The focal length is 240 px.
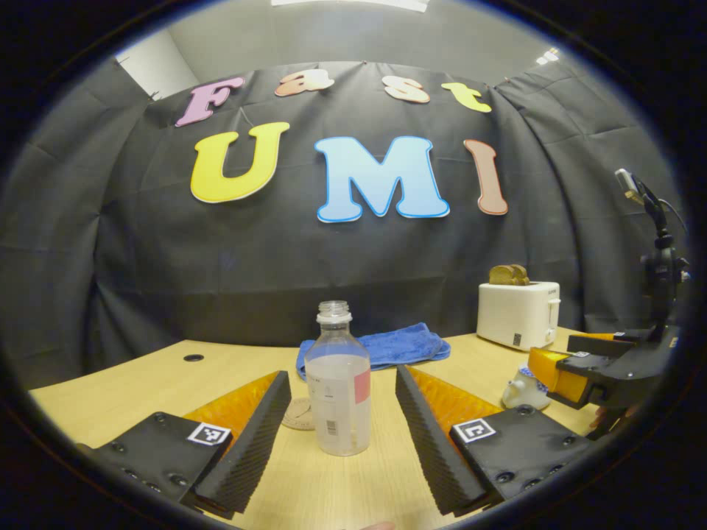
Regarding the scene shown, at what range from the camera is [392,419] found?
26.5 cm

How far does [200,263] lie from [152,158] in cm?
54.0

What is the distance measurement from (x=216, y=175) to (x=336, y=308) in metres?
0.629

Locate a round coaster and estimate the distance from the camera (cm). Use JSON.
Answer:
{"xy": [299, 414], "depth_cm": 28.8}

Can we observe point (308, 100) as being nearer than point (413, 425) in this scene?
No

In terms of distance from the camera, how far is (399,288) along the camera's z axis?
61.0cm

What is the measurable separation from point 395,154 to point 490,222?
37.1cm

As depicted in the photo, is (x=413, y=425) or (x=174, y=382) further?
(x=174, y=382)

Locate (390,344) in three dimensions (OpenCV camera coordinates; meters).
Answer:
(0.093, 0.218, 0.536)

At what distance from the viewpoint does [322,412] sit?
188 millimetres

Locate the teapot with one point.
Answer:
(525, 389)

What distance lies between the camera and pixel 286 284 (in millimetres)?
584

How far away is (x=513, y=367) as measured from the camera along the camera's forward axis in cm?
36.5

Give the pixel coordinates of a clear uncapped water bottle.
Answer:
[341, 383]

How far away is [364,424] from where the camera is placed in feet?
0.639

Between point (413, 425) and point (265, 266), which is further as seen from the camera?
point (265, 266)

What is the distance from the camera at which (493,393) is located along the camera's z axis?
0.290 meters

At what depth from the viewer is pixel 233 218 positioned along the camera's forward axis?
57.0 cm

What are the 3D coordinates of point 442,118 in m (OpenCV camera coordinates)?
(0.328, -0.587, 0.635)

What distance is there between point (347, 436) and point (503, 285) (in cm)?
56.6
